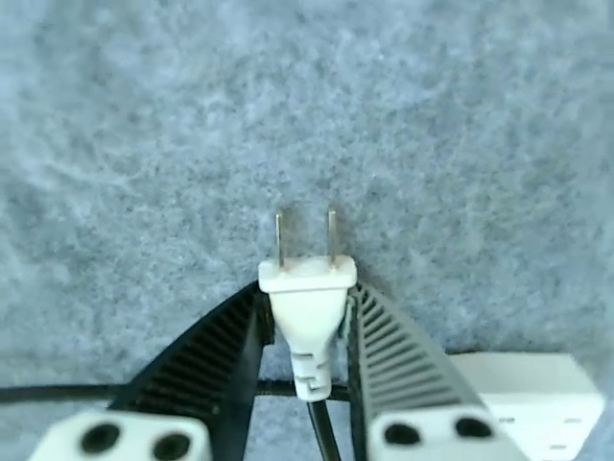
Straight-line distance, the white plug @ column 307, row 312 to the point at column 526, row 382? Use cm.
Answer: 8.0 cm
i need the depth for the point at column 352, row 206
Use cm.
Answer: 12.4 cm
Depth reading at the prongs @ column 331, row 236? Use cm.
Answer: 12.6 cm
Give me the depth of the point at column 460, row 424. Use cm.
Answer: 7.6 cm
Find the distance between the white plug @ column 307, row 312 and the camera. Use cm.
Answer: 12.1 cm
